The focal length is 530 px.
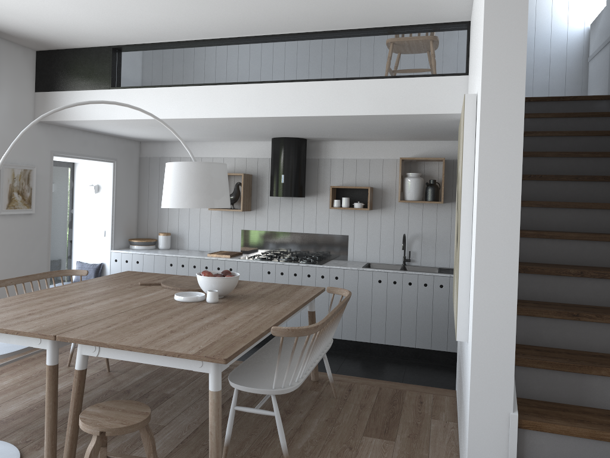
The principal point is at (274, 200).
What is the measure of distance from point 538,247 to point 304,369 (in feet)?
5.29

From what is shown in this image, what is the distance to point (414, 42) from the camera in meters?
4.16

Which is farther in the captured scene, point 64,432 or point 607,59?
point 607,59

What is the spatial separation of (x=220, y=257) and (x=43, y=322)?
129 inches

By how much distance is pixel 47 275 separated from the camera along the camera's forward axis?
169 inches

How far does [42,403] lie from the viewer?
12.0 ft

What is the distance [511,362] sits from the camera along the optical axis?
7.38ft

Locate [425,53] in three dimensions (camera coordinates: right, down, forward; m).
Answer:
(1.18, -1.15, 4.14)

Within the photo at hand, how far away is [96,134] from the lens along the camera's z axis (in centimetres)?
615

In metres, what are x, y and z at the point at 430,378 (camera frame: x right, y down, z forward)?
(1.43, 1.62, 4.82)

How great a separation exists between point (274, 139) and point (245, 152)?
653 millimetres

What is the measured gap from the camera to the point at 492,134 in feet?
7.46

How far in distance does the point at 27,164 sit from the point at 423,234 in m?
4.22

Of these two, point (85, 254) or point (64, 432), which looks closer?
point (64, 432)

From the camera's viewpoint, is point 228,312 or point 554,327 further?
point 228,312

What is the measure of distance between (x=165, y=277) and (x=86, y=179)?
2.68 m

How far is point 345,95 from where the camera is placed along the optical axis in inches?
168

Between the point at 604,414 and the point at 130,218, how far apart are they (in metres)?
5.68

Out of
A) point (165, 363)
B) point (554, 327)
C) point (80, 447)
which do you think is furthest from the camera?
point (80, 447)

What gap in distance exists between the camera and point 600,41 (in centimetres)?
501

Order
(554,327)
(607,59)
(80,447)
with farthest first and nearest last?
(607,59) > (80,447) > (554,327)

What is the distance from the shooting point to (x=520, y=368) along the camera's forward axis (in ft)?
8.23

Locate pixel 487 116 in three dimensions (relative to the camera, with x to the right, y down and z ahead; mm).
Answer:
(921, -364, 2280)
